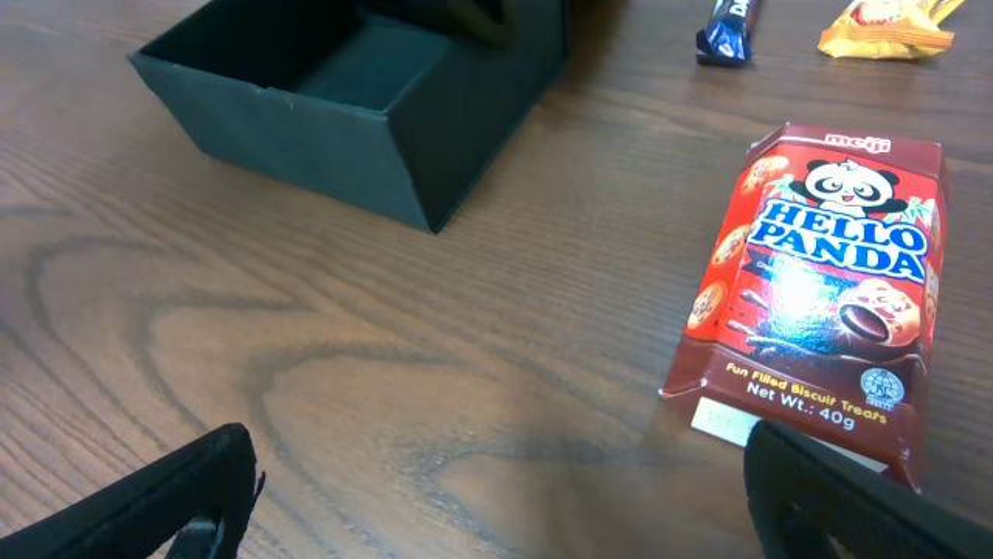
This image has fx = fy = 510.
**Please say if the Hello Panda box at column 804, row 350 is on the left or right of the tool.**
Right

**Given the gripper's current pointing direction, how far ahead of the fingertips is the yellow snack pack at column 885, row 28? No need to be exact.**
25 cm

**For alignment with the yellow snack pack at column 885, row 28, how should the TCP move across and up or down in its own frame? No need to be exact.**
Right: 22 cm, up: 8 cm

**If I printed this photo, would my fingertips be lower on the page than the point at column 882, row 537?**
No

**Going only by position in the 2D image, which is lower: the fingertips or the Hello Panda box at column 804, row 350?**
The fingertips

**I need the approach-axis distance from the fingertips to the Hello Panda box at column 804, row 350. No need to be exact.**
7 cm

